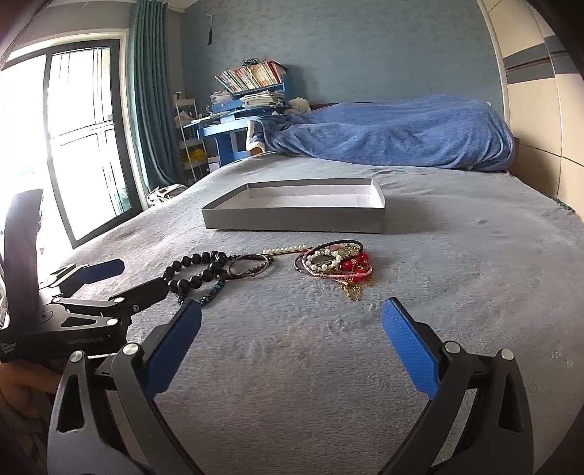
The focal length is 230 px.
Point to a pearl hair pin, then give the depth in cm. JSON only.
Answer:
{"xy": [285, 250], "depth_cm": 27.8}

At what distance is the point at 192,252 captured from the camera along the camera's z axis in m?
0.308

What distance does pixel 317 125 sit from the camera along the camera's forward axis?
1.064 m

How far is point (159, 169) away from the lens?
1736 mm

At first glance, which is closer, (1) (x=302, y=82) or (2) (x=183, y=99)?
(1) (x=302, y=82)

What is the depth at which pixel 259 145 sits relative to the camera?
1107mm

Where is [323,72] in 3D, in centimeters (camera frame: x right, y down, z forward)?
(28.1, -137.8, 147.0)

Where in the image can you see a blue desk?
(226, 135)

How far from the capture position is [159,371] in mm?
61

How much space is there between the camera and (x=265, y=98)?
1.239m

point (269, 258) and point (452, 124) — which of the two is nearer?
point (269, 258)

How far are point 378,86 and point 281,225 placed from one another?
68.11 inches

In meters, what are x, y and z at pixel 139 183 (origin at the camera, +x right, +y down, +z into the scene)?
(-1.429, -0.535, 1.753)

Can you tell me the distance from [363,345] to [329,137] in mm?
1060

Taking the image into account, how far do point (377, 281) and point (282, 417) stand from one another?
0.152 m

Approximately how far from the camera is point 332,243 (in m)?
0.264

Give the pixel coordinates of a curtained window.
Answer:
[80,132]

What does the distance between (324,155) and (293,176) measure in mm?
430

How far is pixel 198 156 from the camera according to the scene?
2145 millimetres

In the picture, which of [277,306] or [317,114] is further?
[317,114]
